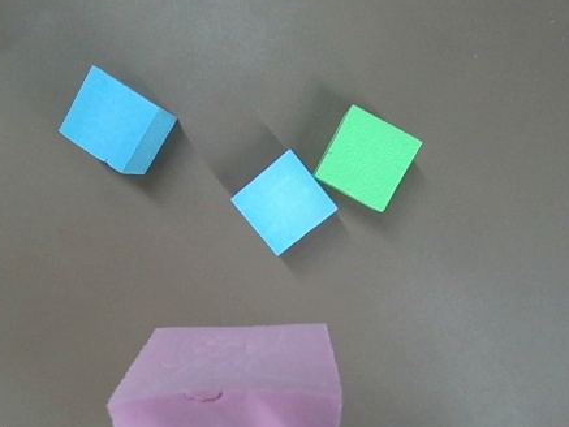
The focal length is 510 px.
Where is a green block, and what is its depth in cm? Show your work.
Position in the image: (369, 155)
Edges: (348, 194), (387, 122)
Size in the image = √((387 - 348)² + (194 - 122)²) = 82 px
Actual size ≈ 6.0 cm
Depth = focal length × actual size / size in the image = 510 × 6.0 / 82 = 37.3 cm
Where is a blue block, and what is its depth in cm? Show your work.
Position in the image: (113, 123)
Edges: (76, 99), (157, 150)
Size in the image = √((157 - 76)² + (150 - 99)²) = 96 px
Actual size ≈ 7.6 cm
Depth = focal length × actual size / size in the image = 510 × 7.6 / 96 = 40.4 cm
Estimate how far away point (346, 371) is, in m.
0.483
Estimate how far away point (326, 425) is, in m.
0.131
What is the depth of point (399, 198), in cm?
44.7
